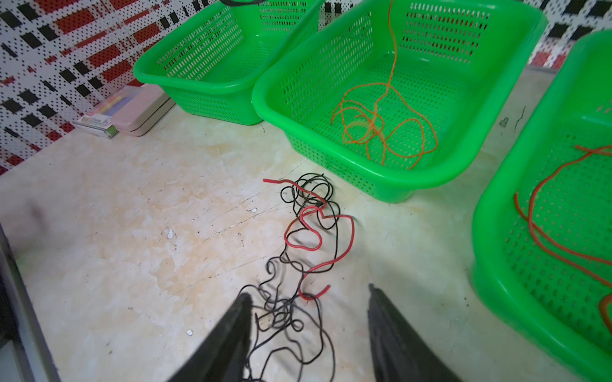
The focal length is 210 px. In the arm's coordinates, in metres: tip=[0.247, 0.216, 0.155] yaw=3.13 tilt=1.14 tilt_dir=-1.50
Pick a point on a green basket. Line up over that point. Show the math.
Green basket: at (517, 289)
Going straight down, the gripper lands at: (337, 341)
Gap right in the picture ≈ 0.117 m
Gap up in the picture ≈ 0.016 m
Picture right, in the arm's axes = (cos(yaw), sin(yaw)) = (cos(3.13), sin(3.13)) = (-1.000, 0.012)
Picture up, in the arm's axes = (-sin(yaw), cos(yaw)) = (-0.012, -1.000)
Move = gap right · picture right + gap up · picture up = 0.117 · (-1.000, 0.012) + 0.016 · (-0.012, -1.000) = (-0.117, -0.015) m
New position = tip + move = (0.247, 0.216) + (-0.117, -0.015) = (0.130, 0.201) m
Distance to move = √((-0.117)² + (-0.015)²) = 0.118 m
Lined up before the move (within 0.02 m)? 0.118 ≥ 0.02, so no
